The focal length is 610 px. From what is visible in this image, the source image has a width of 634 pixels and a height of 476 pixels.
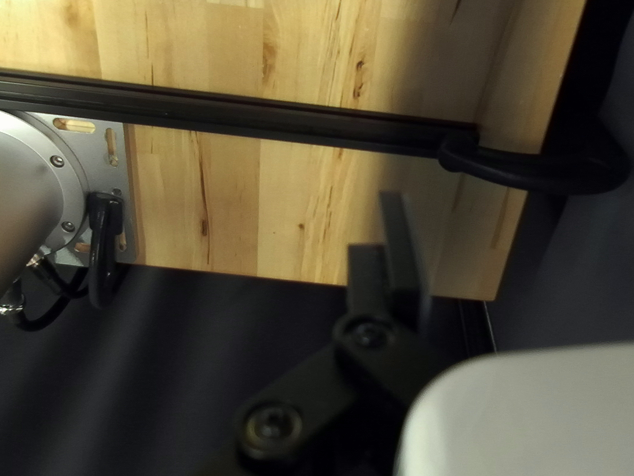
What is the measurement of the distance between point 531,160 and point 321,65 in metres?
0.146

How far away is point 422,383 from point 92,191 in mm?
409

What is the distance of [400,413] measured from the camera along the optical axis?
0.296ft

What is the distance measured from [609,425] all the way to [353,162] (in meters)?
0.367

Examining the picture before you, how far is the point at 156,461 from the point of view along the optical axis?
552 mm

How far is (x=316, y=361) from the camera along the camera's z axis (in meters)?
0.107

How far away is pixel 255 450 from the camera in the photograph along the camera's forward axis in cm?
9.0

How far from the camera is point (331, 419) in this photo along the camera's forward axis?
0.312 feet

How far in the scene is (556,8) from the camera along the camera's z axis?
359 millimetres

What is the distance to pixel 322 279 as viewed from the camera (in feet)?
1.620

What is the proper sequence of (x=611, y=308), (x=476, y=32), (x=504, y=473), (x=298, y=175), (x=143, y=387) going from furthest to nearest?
(x=143, y=387) > (x=611, y=308) > (x=298, y=175) > (x=476, y=32) > (x=504, y=473)

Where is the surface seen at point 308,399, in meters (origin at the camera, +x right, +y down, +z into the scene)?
(-0.001, 0.026, 0.098)

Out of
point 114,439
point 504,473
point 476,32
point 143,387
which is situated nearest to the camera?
point 504,473

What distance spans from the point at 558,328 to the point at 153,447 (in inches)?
15.01

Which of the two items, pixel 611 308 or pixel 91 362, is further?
pixel 91 362

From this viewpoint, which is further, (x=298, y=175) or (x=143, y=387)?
(x=143, y=387)

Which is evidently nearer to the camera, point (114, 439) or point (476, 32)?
point (476, 32)

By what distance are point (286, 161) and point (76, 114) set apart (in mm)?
141

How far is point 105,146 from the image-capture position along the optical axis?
16.81 inches

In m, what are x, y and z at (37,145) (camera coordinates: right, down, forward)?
(-0.192, -0.064, 0.425)

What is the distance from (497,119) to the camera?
15.79 inches

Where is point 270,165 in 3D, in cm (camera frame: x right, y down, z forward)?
(-3.3, -5.1, 43.4)

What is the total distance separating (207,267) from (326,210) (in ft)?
0.368
